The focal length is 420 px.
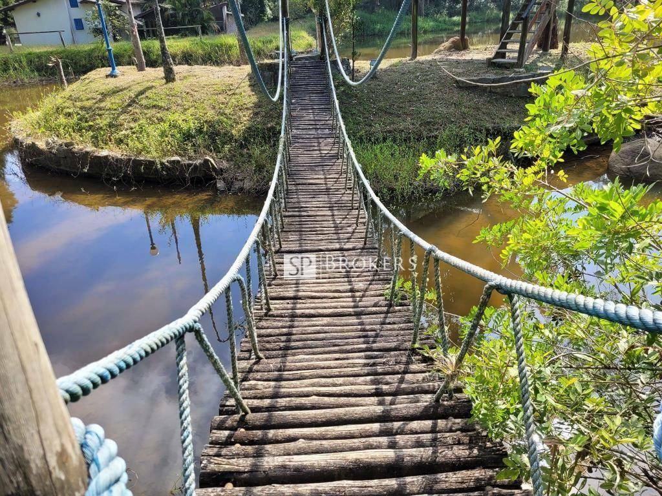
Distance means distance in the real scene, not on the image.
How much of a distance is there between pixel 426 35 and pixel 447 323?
22.4 meters

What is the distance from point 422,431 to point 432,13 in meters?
30.9

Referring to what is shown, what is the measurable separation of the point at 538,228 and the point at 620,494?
4.03 feet

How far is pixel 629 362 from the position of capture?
1518 mm

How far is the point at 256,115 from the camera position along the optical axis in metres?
9.26

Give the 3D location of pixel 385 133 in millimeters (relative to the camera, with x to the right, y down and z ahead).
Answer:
(1123, -2359, 8586)

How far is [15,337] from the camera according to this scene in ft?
1.82

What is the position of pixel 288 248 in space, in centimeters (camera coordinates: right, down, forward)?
(-45, 1, 437)

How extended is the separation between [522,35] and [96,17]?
55.6ft

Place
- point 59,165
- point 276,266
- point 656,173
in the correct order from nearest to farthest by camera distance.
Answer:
point 276,266 → point 656,173 → point 59,165

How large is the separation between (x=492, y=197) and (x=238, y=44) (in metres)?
11.1

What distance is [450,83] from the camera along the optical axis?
1014 cm

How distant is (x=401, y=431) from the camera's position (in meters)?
1.83

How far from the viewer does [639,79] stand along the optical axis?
1.51 metres

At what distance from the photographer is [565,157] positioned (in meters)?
8.77

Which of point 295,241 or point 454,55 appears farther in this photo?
point 454,55

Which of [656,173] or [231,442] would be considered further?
[656,173]

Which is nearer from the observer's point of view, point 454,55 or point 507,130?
point 507,130

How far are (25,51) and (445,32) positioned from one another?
20.6 meters

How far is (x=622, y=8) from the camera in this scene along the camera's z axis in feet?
5.34

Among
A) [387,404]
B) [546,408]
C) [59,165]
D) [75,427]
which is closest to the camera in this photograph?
[75,427]

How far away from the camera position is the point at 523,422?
1.49m

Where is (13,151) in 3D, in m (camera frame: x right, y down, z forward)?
(-7.59, -2.31, 10.00)
